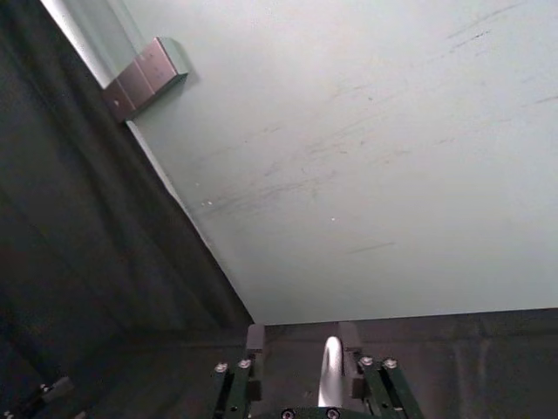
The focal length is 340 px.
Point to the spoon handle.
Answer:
(331, 370)

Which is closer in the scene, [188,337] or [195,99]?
[188,337]

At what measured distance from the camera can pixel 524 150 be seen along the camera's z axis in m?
0.561

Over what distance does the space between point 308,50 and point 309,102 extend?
0.097m

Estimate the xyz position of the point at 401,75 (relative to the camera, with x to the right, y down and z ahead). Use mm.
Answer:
(213, -233, 593)

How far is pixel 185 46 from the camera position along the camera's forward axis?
29.76 inches

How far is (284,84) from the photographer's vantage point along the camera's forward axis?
0.695 m

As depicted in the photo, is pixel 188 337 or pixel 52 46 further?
pixel 52 46

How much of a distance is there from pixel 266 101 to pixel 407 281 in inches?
20.02

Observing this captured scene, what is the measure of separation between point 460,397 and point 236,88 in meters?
0.668

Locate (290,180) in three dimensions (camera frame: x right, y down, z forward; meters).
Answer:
(0.028, -0.068, 0.793)

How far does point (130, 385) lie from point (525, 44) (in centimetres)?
85.4

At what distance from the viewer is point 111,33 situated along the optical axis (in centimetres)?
82.9

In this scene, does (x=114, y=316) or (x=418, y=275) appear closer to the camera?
(x=418, y=275)

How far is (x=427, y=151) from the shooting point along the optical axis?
0.631 meters

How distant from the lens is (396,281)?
2.595 feet

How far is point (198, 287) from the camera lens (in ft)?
3.288

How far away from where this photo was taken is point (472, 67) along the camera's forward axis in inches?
21.39
